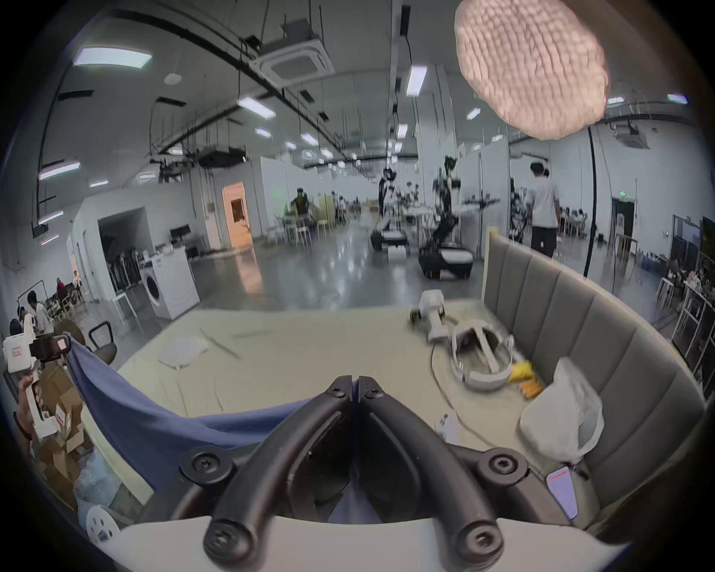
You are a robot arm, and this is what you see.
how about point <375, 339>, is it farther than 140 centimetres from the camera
No.
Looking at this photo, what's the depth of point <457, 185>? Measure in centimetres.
205.0 centimetres.
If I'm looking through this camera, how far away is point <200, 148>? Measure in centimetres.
490.4 centimetres.
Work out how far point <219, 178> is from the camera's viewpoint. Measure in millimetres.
5960 millimetres.
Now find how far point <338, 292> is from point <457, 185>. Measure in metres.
1.882 metres.
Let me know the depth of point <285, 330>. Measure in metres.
0.979 metres.
